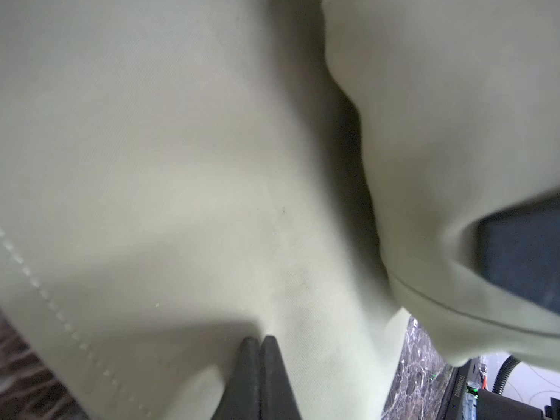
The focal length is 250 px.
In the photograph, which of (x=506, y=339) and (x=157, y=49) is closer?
(x=157, y=49)

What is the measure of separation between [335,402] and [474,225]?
10.4 cm

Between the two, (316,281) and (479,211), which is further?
(316,281)

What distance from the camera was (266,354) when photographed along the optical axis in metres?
0.082

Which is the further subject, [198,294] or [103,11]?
[198,294]

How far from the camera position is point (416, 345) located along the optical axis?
23.7 cm

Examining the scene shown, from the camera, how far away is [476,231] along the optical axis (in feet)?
0.246

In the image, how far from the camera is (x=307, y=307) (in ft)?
0.375

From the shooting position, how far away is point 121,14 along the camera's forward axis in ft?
0.194

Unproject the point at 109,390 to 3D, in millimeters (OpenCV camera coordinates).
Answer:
(-45, 44, 63)

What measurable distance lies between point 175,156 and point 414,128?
0.067 m

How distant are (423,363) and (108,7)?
316 millimetres

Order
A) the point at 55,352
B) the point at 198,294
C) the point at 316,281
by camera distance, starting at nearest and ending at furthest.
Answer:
the point at 55,352 < the point at 198,294 < the point at 316,281

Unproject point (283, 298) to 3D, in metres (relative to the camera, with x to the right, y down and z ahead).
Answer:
(0.001, 0.034, 0.105)

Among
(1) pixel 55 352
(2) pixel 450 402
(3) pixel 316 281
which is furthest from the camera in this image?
(2) pixel 450 402

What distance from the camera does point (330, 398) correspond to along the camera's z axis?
0.414ft

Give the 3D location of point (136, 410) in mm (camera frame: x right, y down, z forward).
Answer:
(-40, 52, 68)

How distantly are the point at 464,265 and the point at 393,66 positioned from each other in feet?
0.197

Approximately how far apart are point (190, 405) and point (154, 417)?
0.011 m

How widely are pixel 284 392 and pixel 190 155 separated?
0.067 meters

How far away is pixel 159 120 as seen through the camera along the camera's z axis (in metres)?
0.066

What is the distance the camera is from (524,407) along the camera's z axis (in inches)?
11.43

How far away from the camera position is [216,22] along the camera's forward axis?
0.074 metres
